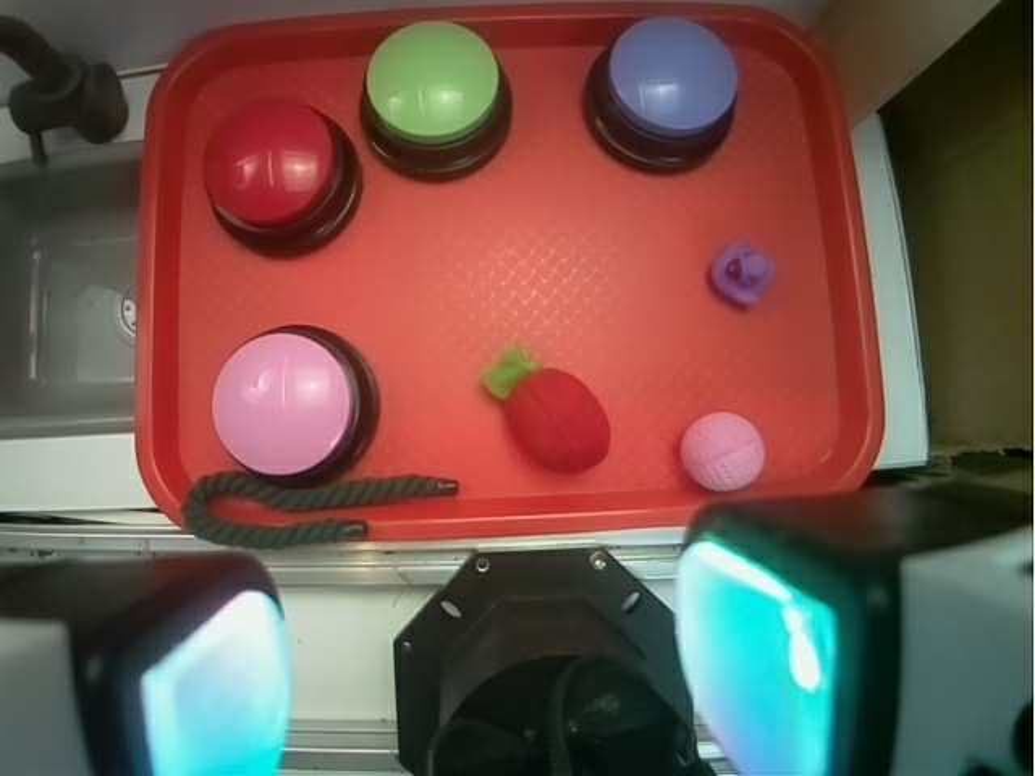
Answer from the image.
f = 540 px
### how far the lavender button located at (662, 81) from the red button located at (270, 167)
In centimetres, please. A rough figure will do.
21 centimetres

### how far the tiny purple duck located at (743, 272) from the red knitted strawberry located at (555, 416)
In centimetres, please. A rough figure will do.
13 centimetres

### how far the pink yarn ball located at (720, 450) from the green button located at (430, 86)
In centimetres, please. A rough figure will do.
24 centimetres

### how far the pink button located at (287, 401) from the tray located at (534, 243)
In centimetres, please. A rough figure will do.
16 centimetres

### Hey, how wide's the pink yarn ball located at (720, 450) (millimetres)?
40 millimetres

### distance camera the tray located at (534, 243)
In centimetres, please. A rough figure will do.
31 centimetres

